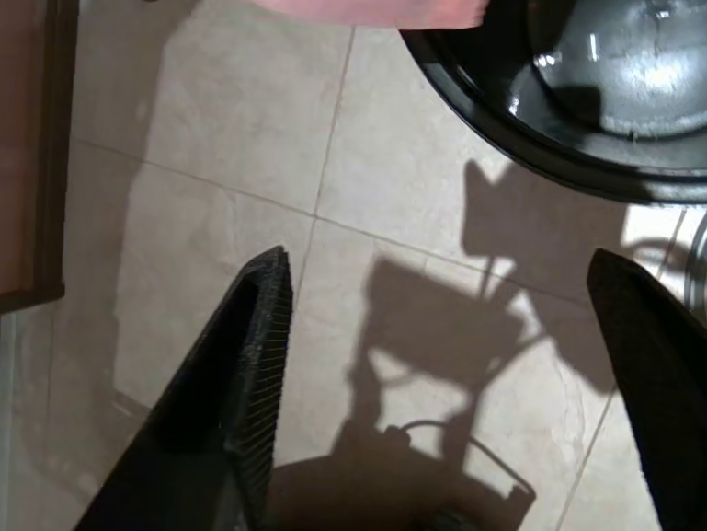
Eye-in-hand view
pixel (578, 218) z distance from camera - 19 in
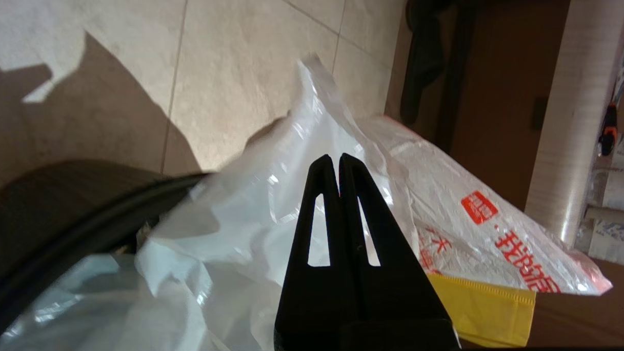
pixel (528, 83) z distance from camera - 33 in
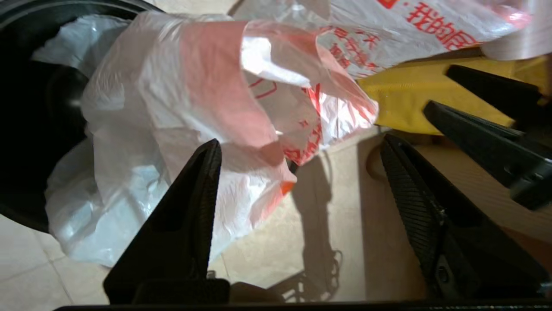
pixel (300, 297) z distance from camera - 35 in
